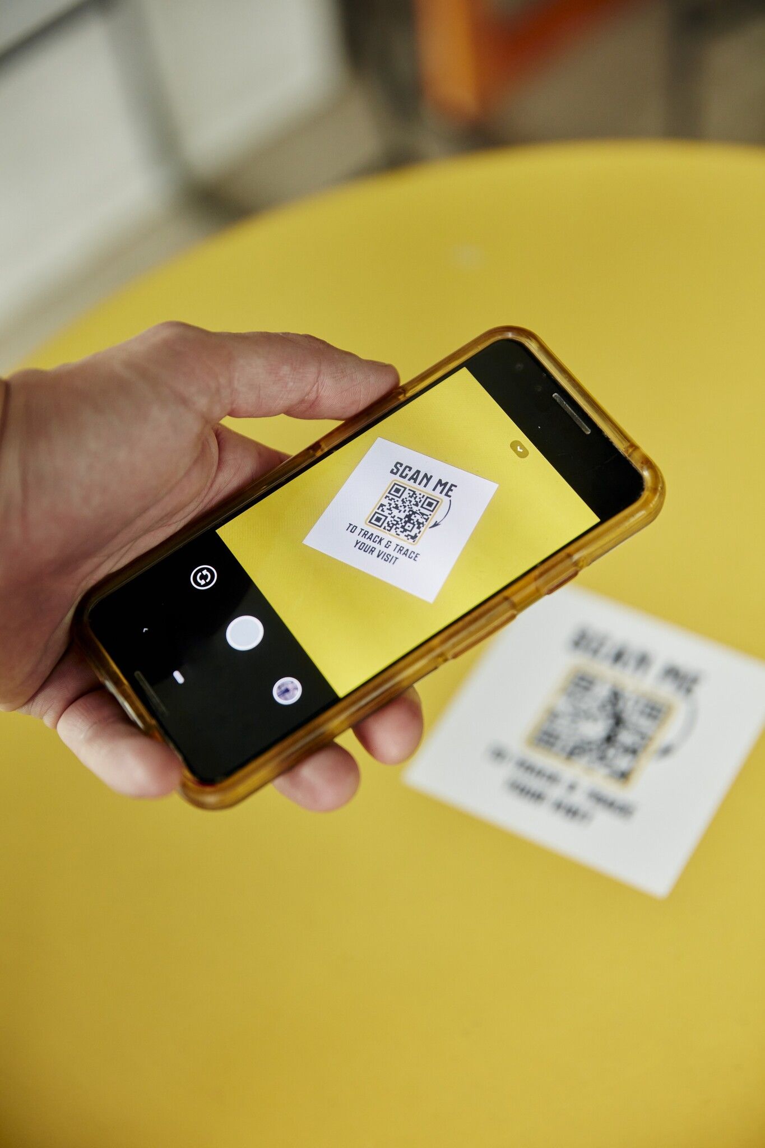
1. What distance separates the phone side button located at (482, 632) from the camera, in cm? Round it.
The phone side button located at (482, 632) sits about 41 cm away.
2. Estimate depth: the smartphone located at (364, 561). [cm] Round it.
42 cm or so.
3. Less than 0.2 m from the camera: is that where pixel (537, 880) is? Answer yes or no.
no
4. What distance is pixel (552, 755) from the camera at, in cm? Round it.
The depth is 46 cm.
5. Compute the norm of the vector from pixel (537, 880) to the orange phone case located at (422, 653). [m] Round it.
It comes to 0.08 m.
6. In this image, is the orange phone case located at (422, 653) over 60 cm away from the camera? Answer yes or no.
no
